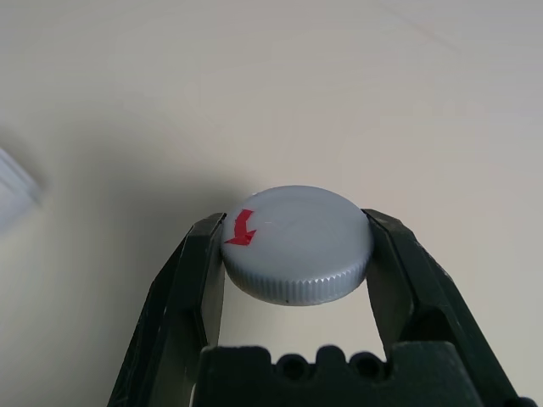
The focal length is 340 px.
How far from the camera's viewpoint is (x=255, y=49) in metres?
0.260

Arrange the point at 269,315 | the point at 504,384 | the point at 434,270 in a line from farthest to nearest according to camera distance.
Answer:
1. the point at 269,315
2. the point at 434,270
3. the point at 504,384

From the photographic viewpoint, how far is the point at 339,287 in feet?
0.325

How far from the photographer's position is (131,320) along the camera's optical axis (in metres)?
0.185

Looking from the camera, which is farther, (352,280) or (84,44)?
(84,44)

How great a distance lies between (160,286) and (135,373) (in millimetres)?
24

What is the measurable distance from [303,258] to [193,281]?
3.4 cm

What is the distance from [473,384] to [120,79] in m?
0.253

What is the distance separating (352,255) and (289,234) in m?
0.021

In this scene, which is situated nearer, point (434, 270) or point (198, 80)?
point (434, 270)

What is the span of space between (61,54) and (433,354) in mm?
278

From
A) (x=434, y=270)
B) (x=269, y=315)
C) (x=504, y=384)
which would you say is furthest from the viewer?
(x=269, y=315)

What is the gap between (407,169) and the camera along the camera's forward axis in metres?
0.246

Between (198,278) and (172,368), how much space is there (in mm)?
22

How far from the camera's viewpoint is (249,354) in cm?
6.3

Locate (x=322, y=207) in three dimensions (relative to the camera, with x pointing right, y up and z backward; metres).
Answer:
(0.020, -0.001, -0.120)

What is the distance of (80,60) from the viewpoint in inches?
9.18

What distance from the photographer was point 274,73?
0.838 feet

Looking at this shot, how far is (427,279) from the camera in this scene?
0.280 feet

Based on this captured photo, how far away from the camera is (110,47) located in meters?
0.240

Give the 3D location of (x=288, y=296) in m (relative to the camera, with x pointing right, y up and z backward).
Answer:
(0.007, -0.027, -0.097)

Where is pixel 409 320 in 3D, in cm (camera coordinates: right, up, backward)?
(3.6, -2.9, -8.2)

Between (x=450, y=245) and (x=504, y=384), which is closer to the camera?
(x=504, y=384)
